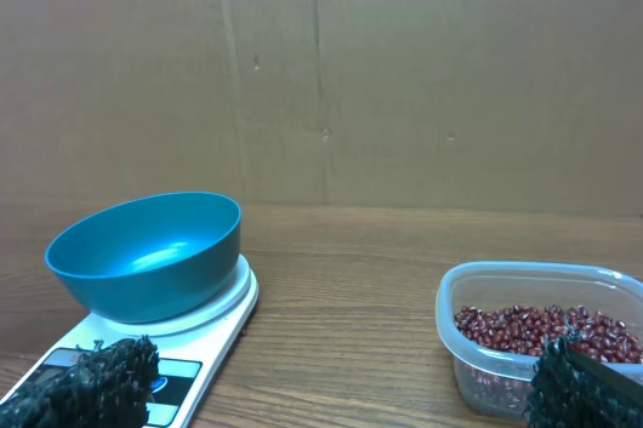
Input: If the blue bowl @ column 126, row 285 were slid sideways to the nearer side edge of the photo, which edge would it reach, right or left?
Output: Left
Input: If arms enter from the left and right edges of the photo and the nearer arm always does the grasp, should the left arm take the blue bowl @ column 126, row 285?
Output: Yes
